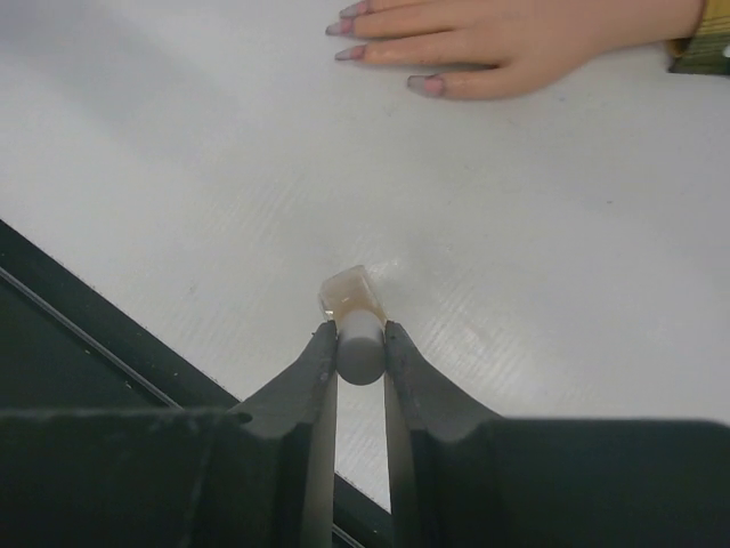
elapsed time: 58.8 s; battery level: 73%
Q1. Point (412, 432) is how far from the camera? Use inches.
A1. 2.5 inches

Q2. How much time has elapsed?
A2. 58.8 s

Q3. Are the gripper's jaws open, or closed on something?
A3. Closed on something

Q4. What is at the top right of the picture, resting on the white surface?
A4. It is a hand with long nails, possibly a mannequin's.

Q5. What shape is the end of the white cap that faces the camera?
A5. Round

Q6. Can you tell me whether the small beige bottle at pixel (347, 291) or the white tabletop at pixel (171, 171) is closer to the camera?
A6. the small beige bottle

